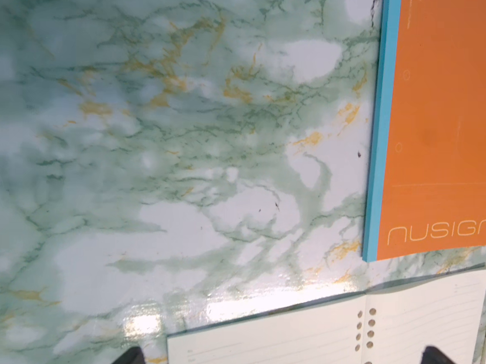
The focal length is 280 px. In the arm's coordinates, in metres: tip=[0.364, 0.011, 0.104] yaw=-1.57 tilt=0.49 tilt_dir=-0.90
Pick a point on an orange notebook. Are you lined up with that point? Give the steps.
Orange notebook: at (451, 121)
Where the gripper would land: (219, 264)
Offset right in the image ≈ 0.187 m
Offset up in the image ≈ 0.087 m
Image right, in the arm's axes = (cos(yaw), sin(yaw)) = (cos(-1.57), sin(-1.57)) = (0.001, -1.000)
Image up, in the arm's axes = (-sin(yaw), cos(yaw)) = (1.000, 0.001)
Move = offset right * image right + offset up * image up = 0.187 * (0.001, -1.000) + 0.087 * (1.000, 0.001) = (0.087, -0.187) m
New position = tip + move = (0.364, 0.011) + (0.087, -0.187) = (0.451, -0.176) m
Distance to move = sqrt(0.087^2 + (-0.187)^2) = 0.206 m
Lined up (within 0.02 m)? 0.206 >= 0.02, so no
